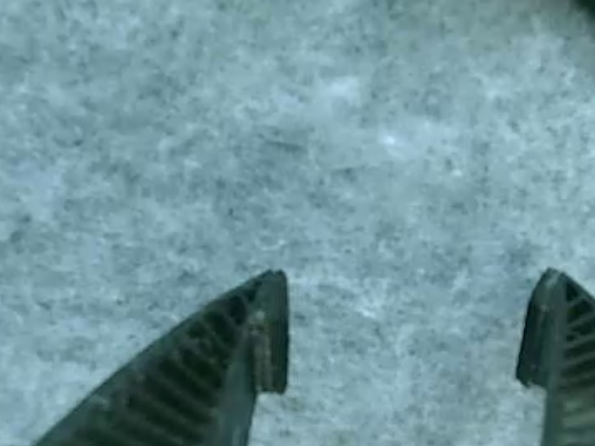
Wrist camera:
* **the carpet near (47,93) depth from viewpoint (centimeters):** 14.9
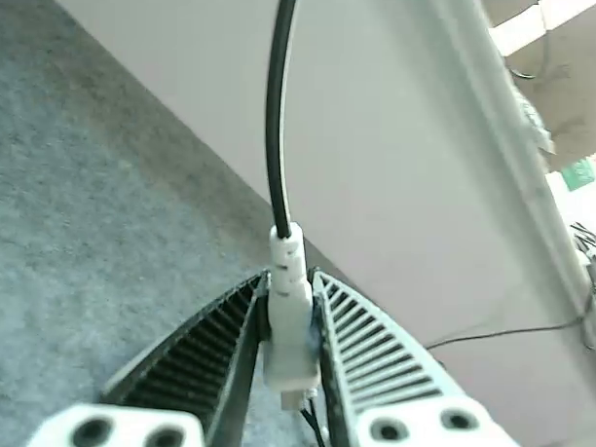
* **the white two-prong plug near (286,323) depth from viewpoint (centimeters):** 11.8
